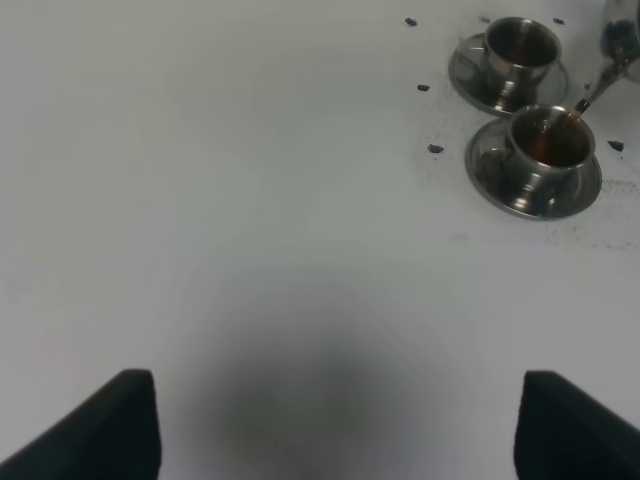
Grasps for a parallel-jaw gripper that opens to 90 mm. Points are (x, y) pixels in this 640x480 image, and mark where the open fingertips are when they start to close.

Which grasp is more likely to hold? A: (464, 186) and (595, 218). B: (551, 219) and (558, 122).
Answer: B

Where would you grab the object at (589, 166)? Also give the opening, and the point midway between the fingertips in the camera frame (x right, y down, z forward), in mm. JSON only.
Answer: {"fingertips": [[467, 167], [595, 195]], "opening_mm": 87, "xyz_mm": [139, -43, 413]}

